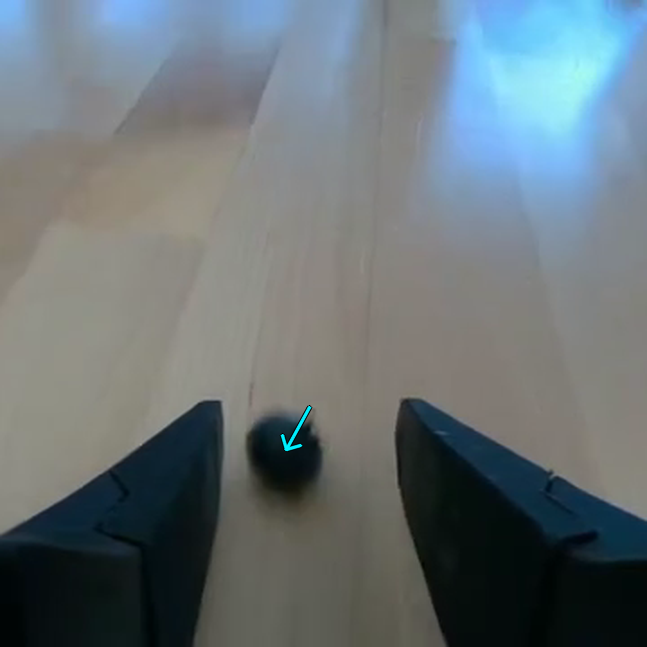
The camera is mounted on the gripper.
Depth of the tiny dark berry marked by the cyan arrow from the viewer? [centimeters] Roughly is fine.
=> 11
